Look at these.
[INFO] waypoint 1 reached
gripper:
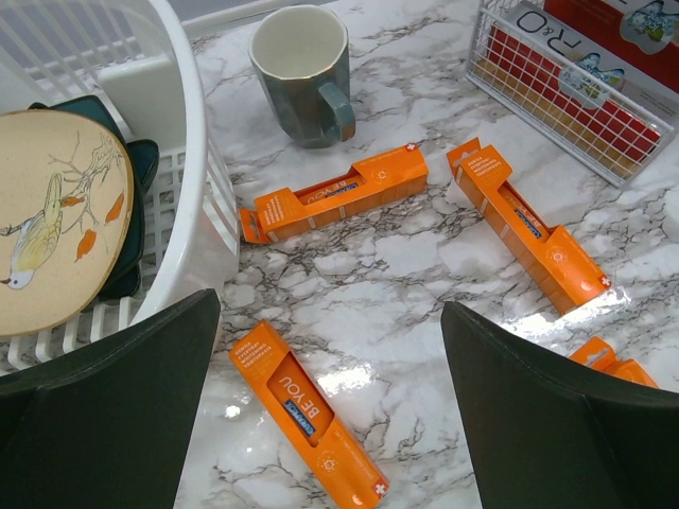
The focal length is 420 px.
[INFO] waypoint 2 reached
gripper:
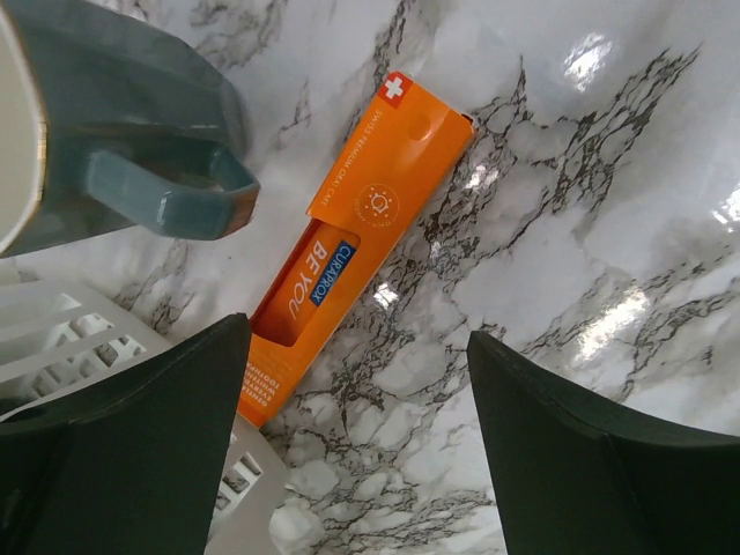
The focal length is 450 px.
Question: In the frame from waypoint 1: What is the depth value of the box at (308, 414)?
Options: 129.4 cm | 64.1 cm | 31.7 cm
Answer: 31.7 cm

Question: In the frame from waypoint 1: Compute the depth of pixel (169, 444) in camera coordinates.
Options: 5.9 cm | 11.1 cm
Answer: 11.1 cm

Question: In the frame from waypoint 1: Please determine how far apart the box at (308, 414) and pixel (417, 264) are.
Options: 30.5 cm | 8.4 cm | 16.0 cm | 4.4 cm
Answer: 16.0 cm

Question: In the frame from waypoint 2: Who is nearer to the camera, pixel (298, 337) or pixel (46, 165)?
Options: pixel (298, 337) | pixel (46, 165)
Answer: pixel (46, 165)

